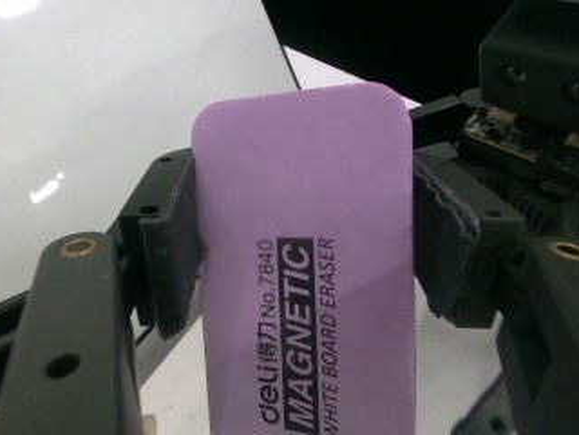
- more remote of the point at (360,158) and the point at (561,19): The point at (561,19).
- distance camera to the purple magnetic whiteboard eraser located at (303,272): 3.9 inches.
- measured depth of the point at (131,292): 3.1 inches.
- the point at (536,276) depth from viewpoint: 2.7 inches.
